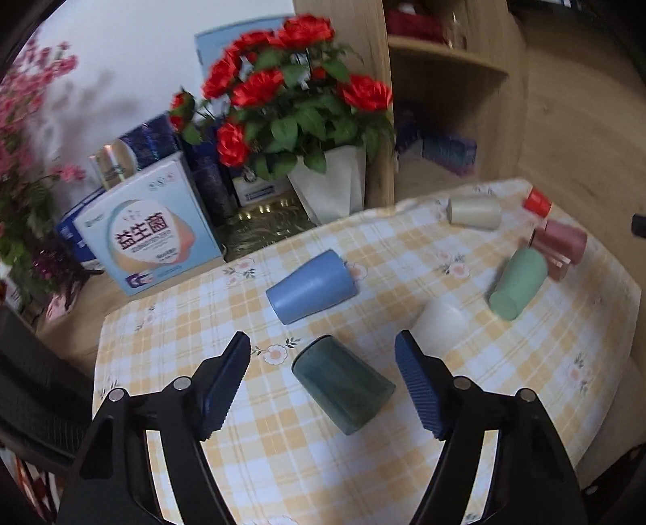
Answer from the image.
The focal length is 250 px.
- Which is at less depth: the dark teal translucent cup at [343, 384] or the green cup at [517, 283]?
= dark teal translucent cup
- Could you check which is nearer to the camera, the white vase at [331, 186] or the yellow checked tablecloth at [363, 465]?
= yellow checked tablecloth
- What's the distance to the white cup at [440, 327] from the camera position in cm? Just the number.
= 23.9
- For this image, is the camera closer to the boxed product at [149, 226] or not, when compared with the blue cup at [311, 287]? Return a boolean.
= False
